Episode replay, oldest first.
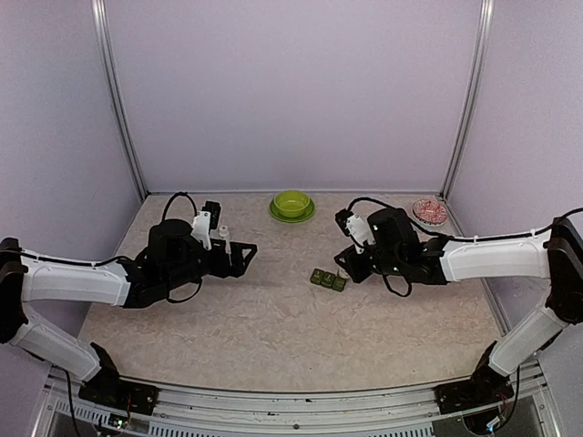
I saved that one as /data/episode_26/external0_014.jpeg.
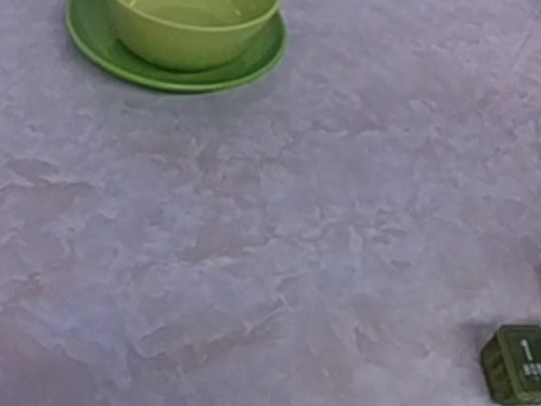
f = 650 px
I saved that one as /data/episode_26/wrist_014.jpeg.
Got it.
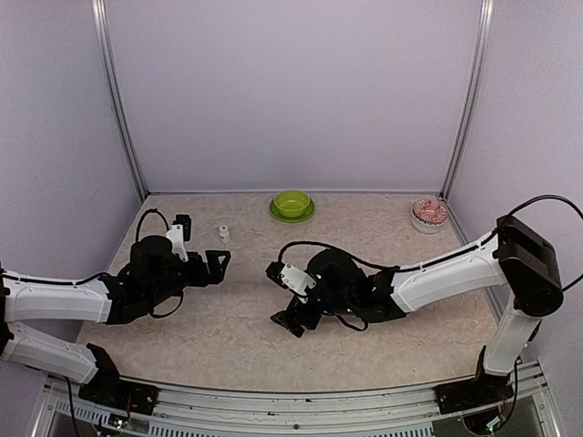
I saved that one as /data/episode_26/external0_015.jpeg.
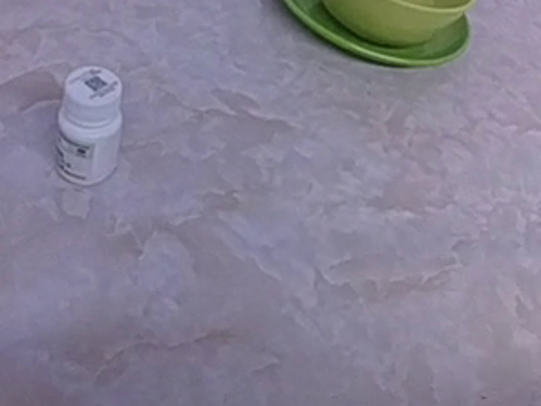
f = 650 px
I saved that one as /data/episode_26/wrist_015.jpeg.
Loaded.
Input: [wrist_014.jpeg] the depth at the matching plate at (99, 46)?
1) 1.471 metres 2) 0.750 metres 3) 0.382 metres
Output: 3
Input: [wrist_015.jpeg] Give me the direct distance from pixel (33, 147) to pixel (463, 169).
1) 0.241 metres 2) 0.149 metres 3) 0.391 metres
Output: 1
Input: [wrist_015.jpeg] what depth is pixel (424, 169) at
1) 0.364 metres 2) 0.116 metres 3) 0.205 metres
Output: 1
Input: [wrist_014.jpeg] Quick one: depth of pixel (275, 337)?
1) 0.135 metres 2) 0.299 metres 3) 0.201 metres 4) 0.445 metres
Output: 2
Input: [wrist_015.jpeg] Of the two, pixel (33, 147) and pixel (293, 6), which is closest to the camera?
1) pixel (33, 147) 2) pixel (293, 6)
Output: 1
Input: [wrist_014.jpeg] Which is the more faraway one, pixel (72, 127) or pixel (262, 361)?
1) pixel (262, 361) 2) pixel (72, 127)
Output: 2
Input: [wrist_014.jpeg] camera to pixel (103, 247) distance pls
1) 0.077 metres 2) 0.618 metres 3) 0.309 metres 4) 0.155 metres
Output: 3
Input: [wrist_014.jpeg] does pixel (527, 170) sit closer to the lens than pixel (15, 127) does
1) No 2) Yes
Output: 1
